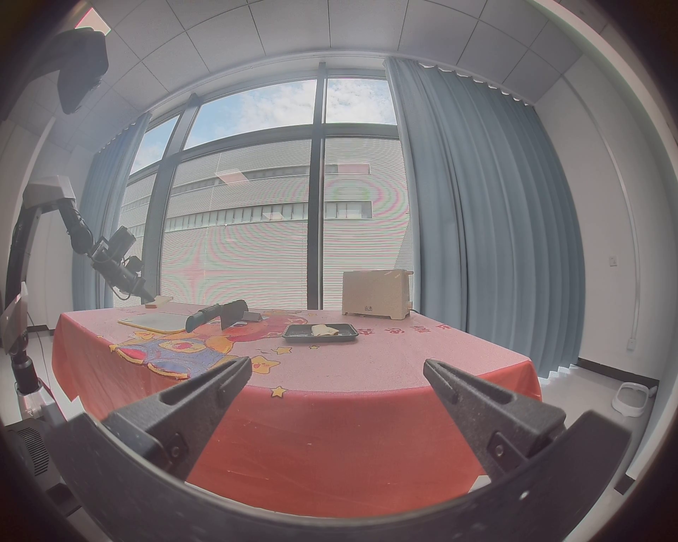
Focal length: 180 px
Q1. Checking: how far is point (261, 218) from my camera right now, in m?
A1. Roughly 1.154 m.

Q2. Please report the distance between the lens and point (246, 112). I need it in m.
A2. Around 1.196 m.

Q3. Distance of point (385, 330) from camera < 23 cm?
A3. no

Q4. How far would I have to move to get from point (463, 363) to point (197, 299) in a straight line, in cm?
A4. ~156.2 cm

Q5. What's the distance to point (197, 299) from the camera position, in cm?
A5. Point (197, 299) sits about 117.3 cm away.

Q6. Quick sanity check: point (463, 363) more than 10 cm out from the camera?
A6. yes

